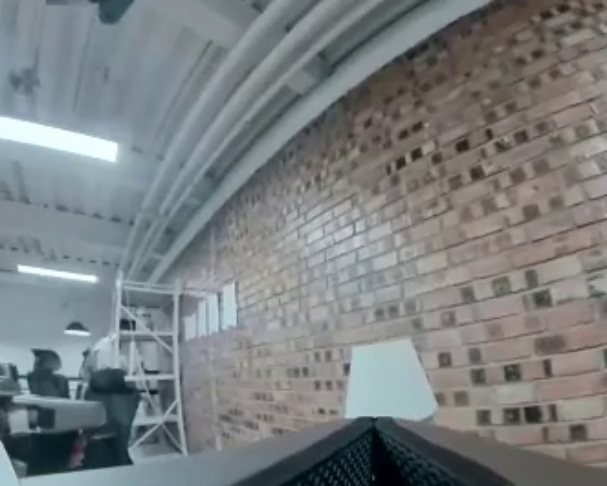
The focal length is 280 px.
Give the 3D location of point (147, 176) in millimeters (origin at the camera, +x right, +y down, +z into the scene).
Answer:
(-1720, -738, 3000)

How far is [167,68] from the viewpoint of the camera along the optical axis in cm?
186.8

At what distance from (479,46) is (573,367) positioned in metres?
1.174

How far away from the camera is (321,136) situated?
58.52 inches

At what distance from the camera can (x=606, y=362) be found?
357 mm

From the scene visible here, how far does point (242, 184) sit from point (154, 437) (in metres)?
3.111

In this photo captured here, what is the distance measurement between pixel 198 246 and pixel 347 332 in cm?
208.5

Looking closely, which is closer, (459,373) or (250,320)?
(459,373)

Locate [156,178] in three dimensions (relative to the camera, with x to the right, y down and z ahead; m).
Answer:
(-1.268, -0.561, 2.367)

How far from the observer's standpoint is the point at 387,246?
970mm

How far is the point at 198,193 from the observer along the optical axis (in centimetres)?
288.7

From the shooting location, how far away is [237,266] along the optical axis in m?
1.920

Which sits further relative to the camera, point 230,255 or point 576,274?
point 230,255

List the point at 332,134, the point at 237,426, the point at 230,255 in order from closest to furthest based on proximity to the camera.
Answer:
the point at 332,134, the point at 237,426, the point at 230,255

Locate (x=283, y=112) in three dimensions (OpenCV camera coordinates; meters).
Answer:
(-0.167, -0.923, 1.950)

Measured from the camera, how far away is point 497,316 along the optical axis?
1.992 ft

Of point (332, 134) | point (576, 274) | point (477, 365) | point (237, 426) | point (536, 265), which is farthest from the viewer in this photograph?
point (237, 426)

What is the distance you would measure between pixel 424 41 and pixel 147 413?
3615 mm

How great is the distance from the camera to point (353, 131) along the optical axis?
4.229 feet

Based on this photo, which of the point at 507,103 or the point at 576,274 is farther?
the point at 507,103

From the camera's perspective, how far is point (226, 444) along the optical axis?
1683mm

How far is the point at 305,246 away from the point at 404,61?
1.002m

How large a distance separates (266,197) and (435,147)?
1.138 metres
